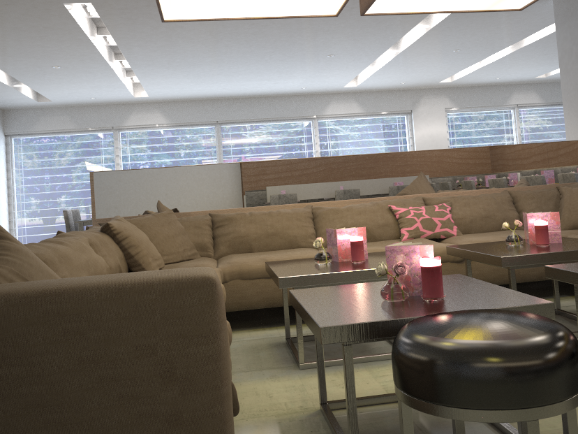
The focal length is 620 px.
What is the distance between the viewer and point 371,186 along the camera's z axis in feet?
14.7

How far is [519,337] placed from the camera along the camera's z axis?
51.4 inches

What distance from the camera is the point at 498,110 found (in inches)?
452

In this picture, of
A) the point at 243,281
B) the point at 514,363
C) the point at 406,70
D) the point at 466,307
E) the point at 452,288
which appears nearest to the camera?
the point at 514,363

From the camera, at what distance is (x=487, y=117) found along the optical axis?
1150 centimetres

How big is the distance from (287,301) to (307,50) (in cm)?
491

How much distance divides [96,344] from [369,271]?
1.70 meters

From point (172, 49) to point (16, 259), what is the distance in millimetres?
5867

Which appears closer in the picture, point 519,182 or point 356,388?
point 356,388

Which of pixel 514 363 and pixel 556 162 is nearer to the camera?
pixel 514 363

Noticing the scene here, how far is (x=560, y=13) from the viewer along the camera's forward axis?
19.1ft

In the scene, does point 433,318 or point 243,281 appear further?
point 243,281

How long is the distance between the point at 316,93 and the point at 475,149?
6623 millimetres

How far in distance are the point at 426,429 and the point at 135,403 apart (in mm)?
1137

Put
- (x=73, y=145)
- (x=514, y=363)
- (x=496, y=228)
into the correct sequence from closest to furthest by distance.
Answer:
(x=514, y=363) → (x=496, y=228) → (x=73, y=145)

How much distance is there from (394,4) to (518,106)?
857 centimetres

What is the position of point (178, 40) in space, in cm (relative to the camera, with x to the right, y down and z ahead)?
(-120, -191, 658)

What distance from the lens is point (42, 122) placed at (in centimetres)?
1036

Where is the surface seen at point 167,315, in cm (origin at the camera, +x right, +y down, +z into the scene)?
(-22, 18, 117)

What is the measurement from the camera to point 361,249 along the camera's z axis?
2.95 metres

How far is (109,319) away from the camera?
1153mm

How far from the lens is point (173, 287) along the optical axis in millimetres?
1175

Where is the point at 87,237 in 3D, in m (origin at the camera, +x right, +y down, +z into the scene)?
(-0.91, 0.09, 2.83)
